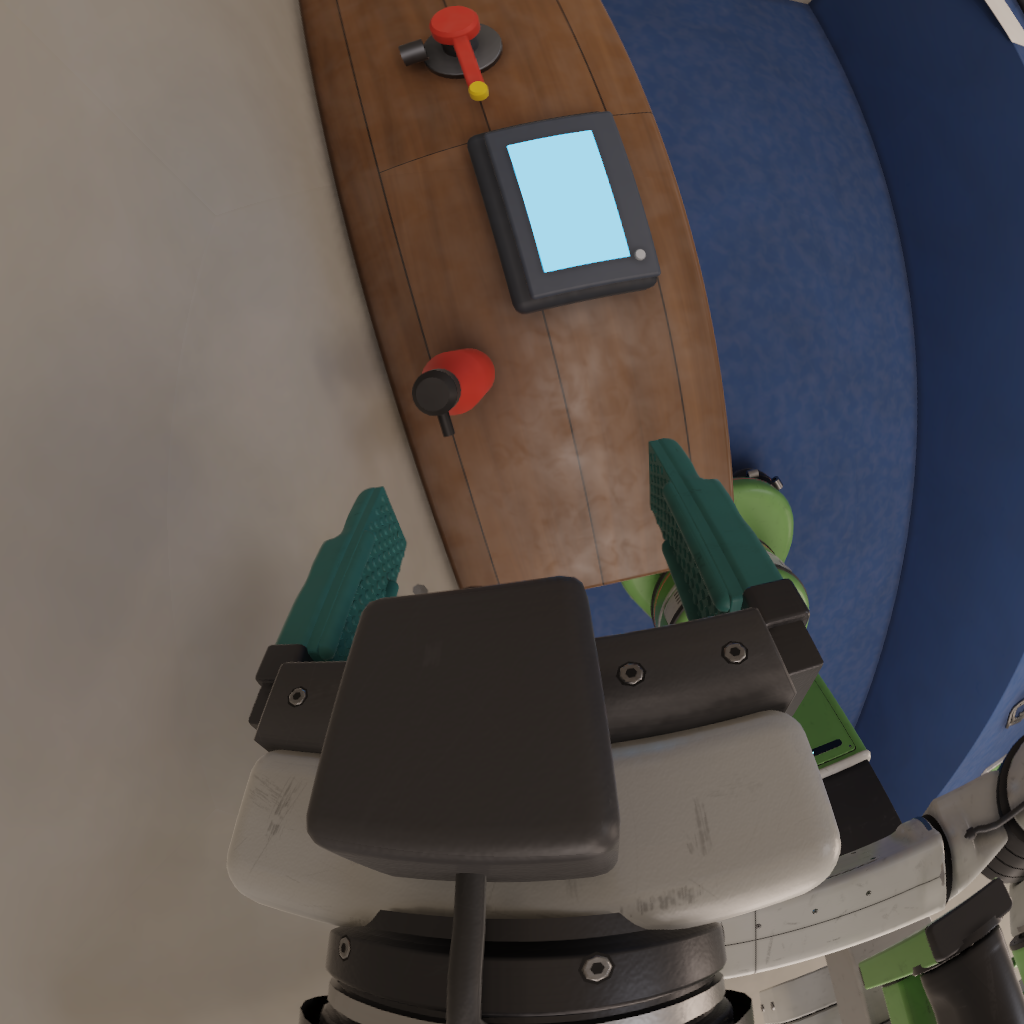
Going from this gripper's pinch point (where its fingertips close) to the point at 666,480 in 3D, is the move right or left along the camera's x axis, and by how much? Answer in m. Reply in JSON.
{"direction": "right", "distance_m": 0.045}

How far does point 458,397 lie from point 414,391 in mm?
35

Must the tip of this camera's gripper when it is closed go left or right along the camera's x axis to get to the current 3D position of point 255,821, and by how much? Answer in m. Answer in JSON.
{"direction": "left", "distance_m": 0.044}

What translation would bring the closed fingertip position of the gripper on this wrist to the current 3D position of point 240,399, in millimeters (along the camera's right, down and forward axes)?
(-174, -65, 77)

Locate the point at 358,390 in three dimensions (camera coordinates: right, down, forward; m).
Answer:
(-0.156, -0.124, 0.416)

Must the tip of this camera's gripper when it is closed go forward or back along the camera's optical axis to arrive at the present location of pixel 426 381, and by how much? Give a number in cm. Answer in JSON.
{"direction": "forward", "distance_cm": 15.6}

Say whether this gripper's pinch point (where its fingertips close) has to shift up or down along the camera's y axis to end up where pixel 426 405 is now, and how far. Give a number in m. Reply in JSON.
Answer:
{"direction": "up", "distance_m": 0.074}

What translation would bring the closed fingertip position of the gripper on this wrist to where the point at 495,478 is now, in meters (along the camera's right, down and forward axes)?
(-0.023, -0.035, 0.382)

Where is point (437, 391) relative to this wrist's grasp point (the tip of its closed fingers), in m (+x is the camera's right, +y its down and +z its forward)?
(-0.058, -0.084, 0.159)

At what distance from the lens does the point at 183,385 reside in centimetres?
18.5

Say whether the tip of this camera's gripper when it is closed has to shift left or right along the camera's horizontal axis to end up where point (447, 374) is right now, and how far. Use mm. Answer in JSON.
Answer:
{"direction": "left", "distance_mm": 51}

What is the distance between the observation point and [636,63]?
2.577 feet

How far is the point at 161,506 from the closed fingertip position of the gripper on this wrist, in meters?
0.170

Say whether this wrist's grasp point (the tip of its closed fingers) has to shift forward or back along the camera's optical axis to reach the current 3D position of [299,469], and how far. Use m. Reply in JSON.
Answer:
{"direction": "forward", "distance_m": 0.134}

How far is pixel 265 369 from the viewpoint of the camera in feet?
0.868

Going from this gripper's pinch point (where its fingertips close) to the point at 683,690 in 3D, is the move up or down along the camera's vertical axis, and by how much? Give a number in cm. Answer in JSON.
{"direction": "down", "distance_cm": 3.4}

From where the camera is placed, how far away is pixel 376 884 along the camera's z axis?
0.138 ft

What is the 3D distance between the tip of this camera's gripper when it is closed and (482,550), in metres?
0.427

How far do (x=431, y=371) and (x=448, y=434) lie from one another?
0.052m

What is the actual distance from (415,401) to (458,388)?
35 millimetres
